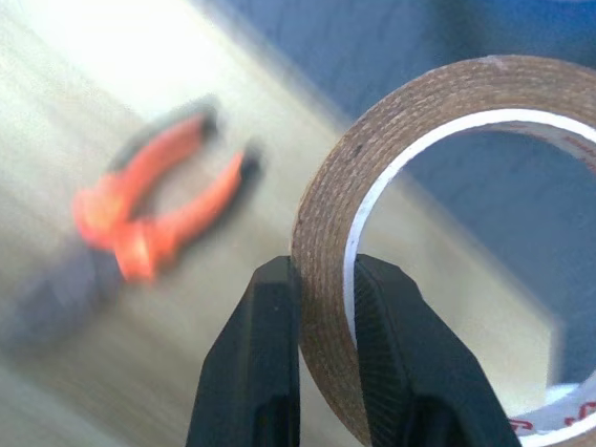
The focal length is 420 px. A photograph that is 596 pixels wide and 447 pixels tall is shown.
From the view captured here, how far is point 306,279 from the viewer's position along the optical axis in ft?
0.317

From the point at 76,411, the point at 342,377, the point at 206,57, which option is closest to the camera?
the point at 342,377

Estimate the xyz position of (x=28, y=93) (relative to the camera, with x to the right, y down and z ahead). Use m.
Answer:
(-0.129, -0.062, 0.192)

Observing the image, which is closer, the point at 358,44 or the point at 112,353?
the point at 112,353

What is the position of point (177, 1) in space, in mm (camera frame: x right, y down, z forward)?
(-73, -136, 251)

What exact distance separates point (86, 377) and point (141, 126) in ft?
0.408

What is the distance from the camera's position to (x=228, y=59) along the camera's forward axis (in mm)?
260

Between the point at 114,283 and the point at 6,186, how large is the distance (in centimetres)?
6.3

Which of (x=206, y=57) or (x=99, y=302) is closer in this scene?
(x=99, y=302)

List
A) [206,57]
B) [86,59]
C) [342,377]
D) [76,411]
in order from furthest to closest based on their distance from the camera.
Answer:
1. [206,57]
2. [86,59]
3. [76,411]
4. [342,377]

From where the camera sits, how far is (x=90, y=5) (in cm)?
22.3

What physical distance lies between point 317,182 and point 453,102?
0.038 m

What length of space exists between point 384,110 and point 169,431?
0.161 meters

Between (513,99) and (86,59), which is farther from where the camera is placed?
(86,59)

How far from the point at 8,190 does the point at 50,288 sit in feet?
0.157

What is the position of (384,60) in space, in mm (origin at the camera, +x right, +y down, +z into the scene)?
(50, -95, 245)

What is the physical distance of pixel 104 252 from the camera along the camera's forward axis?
183 millimetres

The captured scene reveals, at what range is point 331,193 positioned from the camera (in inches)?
3.88

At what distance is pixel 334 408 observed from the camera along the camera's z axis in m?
0.092

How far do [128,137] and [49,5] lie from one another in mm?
84

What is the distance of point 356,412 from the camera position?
3.60 inches

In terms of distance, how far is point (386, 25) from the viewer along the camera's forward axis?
239 mm

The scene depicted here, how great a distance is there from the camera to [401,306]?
7.4 centimetres
